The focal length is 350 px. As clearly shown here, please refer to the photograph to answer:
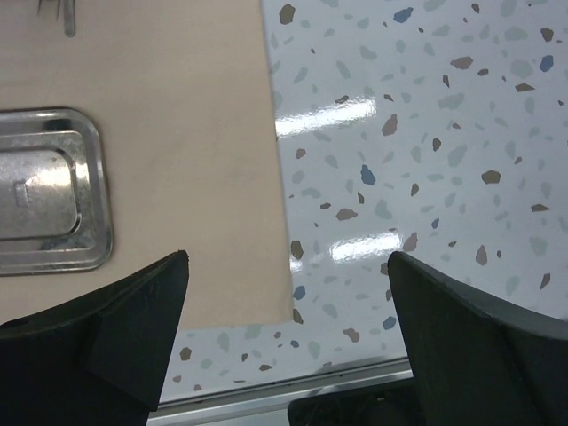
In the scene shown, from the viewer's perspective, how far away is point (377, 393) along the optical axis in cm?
37.0

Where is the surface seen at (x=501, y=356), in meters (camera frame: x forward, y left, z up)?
(0.070, -0.043, -0.028)

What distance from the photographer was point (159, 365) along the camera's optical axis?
116 mm

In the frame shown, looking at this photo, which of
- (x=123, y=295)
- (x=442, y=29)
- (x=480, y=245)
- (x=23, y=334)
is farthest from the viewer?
(x=480, y=245)

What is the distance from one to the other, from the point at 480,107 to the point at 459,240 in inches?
5.24

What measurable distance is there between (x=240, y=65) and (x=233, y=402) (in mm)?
353

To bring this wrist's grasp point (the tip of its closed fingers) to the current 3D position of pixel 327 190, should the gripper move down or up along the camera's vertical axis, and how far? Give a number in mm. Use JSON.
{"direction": "up", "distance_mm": 46}

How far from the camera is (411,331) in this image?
0.122m

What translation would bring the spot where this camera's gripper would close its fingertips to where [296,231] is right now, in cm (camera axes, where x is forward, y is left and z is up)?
(20.8, -0.7, 0.5)

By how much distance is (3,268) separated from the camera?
364 mm

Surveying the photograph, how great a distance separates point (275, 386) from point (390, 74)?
0.345 m

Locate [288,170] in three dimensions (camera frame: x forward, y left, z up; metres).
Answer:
(0.350, 0.002, 0.048)

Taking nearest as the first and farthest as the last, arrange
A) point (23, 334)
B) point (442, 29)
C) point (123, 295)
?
1. point (23, 334)
2. point (123, 295)
3. point (442, 29)

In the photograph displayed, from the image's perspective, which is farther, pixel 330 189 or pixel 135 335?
pixel 330 189

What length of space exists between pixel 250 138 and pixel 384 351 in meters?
0.265

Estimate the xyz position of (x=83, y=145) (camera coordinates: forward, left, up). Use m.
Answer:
(0.343, 0.205, 0.073)

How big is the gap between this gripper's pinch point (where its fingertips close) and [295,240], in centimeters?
21.0

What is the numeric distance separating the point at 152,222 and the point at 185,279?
0.762 feet

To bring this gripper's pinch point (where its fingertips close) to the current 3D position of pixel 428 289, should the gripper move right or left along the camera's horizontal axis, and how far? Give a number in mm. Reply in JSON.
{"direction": "right", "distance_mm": 44}

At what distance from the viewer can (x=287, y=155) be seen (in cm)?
34.8

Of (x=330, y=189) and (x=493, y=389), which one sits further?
(x=330, y=189)

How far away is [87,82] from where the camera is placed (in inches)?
13.30

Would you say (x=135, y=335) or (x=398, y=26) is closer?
(x=135, y=335)

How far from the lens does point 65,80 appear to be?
1.108ft

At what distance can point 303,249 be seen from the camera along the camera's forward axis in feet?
1.182

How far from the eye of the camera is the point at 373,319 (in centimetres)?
36.9

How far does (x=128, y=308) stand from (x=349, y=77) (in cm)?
30.8
